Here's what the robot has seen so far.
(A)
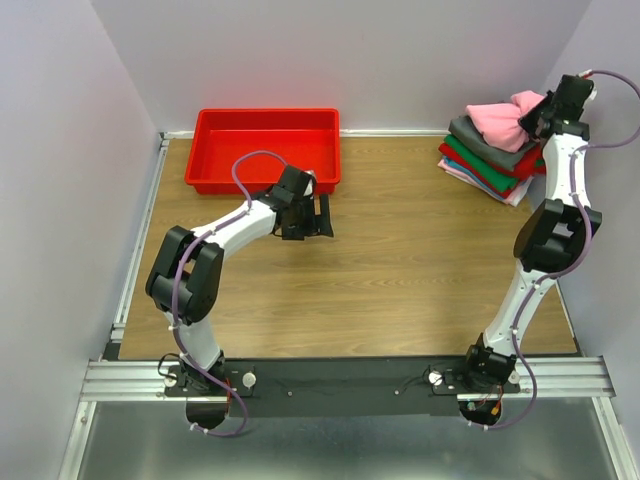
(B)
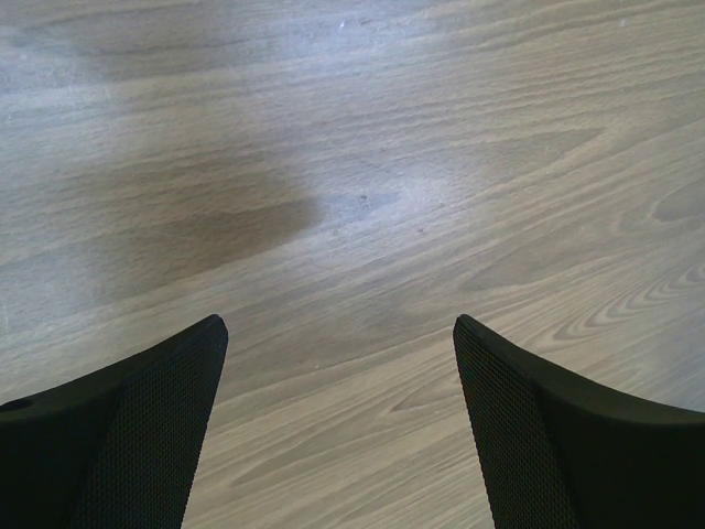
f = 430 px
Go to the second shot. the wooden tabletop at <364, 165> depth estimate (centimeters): 19.5
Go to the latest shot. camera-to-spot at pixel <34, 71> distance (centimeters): 13.8
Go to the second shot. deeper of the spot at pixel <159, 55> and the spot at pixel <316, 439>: spot at pixel <316, 439>
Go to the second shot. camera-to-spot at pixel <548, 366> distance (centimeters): 9.6
